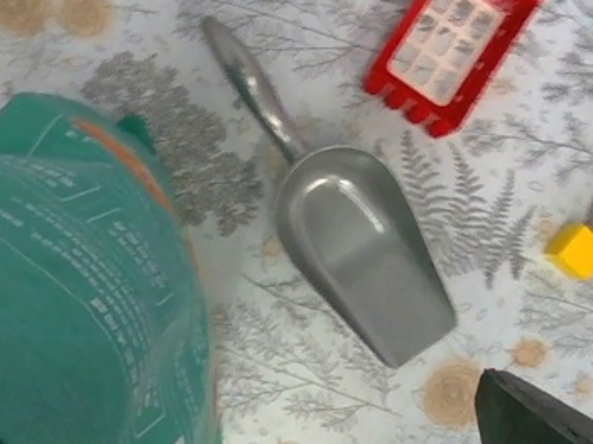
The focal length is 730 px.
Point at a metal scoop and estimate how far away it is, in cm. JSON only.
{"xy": [350, 235], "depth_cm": 45.7}
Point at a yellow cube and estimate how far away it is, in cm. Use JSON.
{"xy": [580, 252], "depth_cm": 45.3}
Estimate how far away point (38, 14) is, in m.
0.439
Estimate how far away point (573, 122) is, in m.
0.471
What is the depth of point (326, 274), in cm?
45.5
